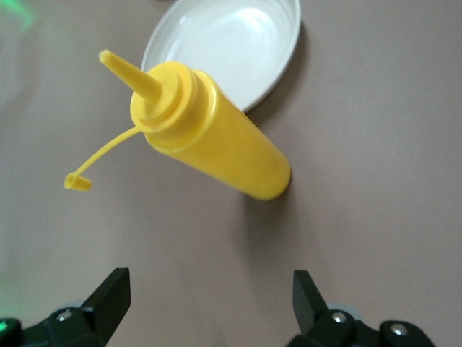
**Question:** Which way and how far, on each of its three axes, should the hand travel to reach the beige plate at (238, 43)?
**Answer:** Your fingertips get to the beige plate if you move the hand 1.9 cm right, 18.7 cm up and 16.7 cm forward.

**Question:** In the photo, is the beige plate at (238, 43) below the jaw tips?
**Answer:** No.

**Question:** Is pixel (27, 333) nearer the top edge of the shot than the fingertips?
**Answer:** No.

